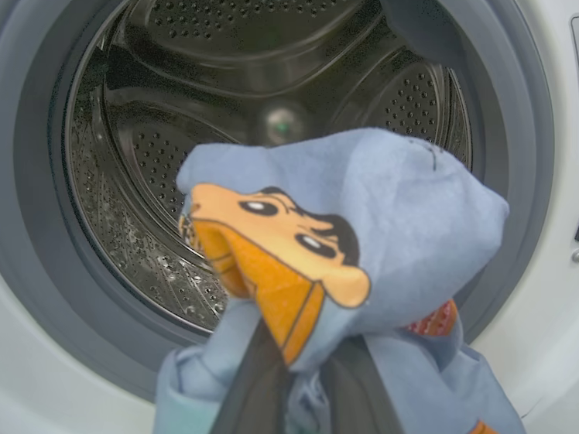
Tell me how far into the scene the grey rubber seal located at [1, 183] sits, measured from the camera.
around 20.4 centimeters
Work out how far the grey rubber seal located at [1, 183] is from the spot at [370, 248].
around 20.9 centimeters
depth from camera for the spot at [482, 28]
around 17.5 centimeters
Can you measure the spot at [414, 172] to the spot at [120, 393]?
around 26.7 centimeters
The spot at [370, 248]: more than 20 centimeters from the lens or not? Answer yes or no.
no
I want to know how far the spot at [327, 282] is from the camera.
around 7.0 centimeters
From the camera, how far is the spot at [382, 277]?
around 7.8 centimeters
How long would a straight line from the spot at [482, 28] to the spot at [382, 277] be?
around 15.9 centimeters
